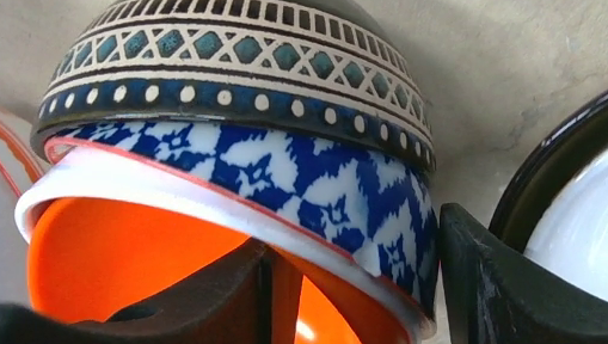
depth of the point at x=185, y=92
About 10.5 cm.

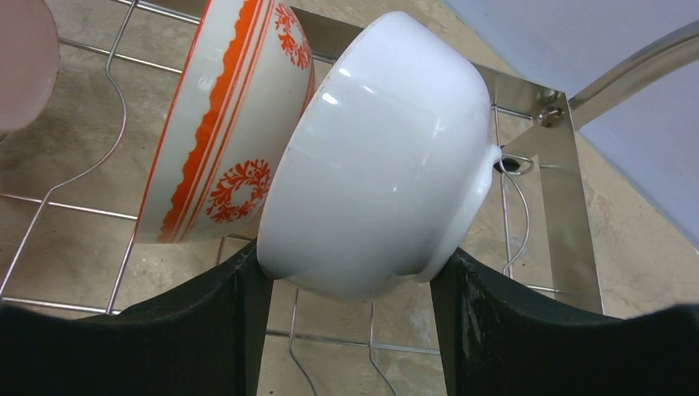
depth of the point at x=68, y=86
About 21.6 cm.

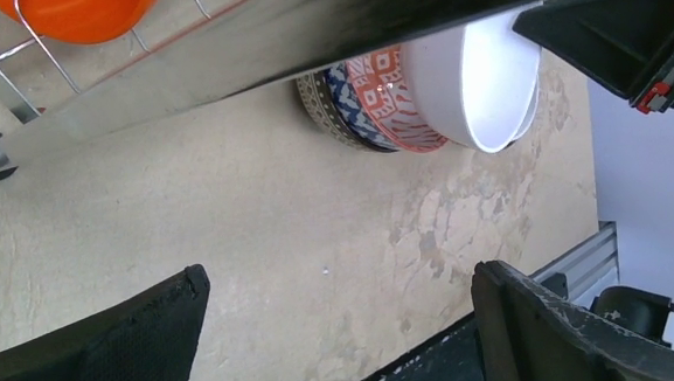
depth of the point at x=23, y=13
About 20.8 cm.

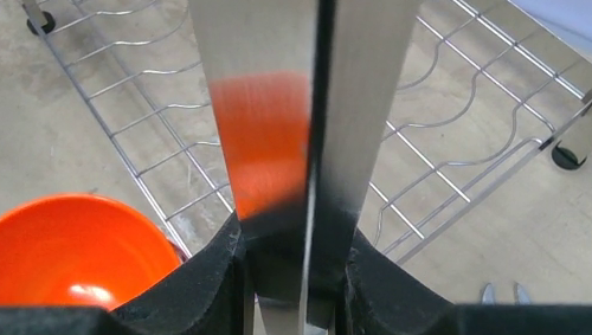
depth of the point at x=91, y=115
About 41.9 cm.

